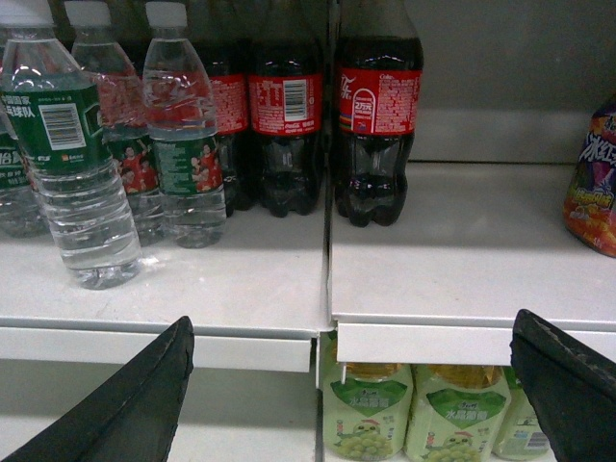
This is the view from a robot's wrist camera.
For this image, determine the depth of the snack bag seen at (592, 192).
A: 657 mm
B: 1149 mm
C: 376 mm
C: 376 mm
Looking at this photo, what's the depth of the spot at (540, 300)?
A: 205 mm
B: 322 mm
B: 322 mm
Depth estimate for the spot at (435, 391), please.
A: 779 mm
B: 393 mm
B: 393 mm
camera to the spot at (199, 422) distance pls
A: 825 mm
B: 517 mm
B: 517 mm
If you measured straight from the spot at (176, 35) to the spot at (210, 110) with a ruler, what would you get?
A: 241 mm
B: 126 mm
C: 66 mm
C: 66 mm
How far from the camera would you say the spot at (176, 35) is?
A: 160 mm
B: 327 mm
B: 327 mm
Estimate the camera's range to the spot at (136, 83).
A: 343 mm
B: 742 mm
C: 233 mm
D: 504 mm
A: 343 mm
Can you tell me which is farther away, the spot at (210, 110) or the spot at (570, 429)?
A: the spot at (210, 110)
B: the spot at (570, 429)
A: the spot at (210, 110)
